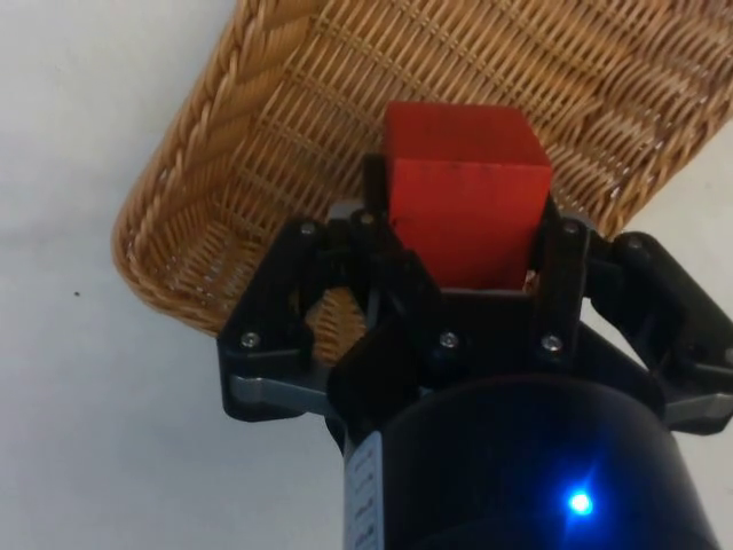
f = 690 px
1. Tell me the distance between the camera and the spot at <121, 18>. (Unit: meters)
0.319 m
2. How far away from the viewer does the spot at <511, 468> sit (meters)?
0.106 m
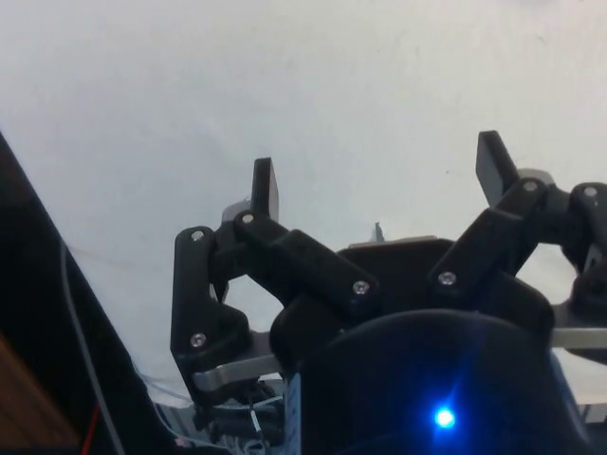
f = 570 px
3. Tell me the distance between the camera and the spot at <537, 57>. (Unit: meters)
0.541 m
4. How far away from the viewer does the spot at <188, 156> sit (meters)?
0.620 m
